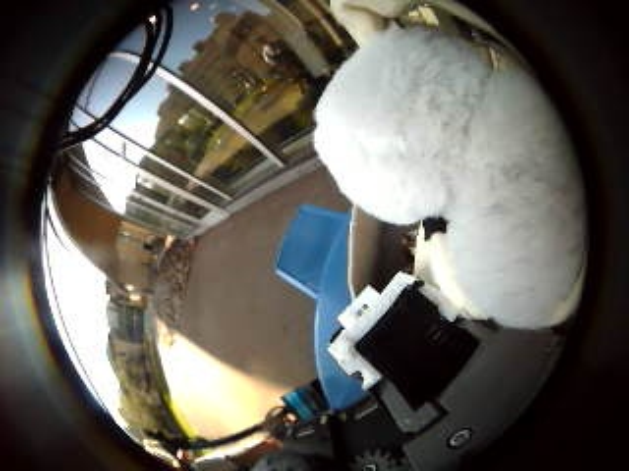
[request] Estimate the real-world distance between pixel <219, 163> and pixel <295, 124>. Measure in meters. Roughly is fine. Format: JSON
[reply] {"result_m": 1.1}
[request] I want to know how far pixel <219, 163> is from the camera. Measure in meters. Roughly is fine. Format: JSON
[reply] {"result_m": 1.6}
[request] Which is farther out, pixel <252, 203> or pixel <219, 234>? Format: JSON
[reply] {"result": "pixel <219, 234>"}
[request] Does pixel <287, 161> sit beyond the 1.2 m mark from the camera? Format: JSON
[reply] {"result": true}
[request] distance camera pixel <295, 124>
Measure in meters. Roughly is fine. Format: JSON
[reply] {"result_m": 1.3}
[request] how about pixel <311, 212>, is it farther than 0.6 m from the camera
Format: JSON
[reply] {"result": true}
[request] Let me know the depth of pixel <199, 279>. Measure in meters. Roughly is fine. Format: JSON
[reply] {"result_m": 2.4}
